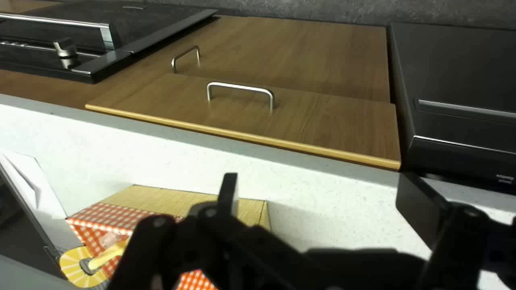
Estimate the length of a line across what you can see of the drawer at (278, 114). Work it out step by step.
Actual size ≈ 41.5 cm
Opposite edges: (141, 88), (398, 137)
Size in the image = √((398 - 141)² + (137 - 88)²) = 262 px
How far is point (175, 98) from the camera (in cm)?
48.2
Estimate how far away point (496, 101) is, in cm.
42.1
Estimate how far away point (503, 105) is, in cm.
41.1
